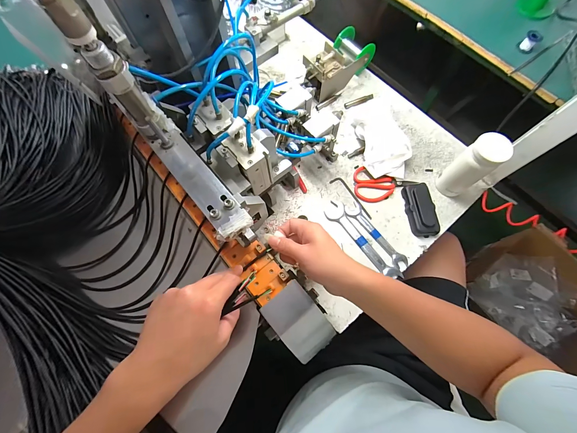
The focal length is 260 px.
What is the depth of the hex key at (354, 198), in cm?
53.2
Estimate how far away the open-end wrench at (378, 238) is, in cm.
50.2
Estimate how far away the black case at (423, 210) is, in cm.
50.8
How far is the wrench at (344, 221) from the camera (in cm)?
50.3
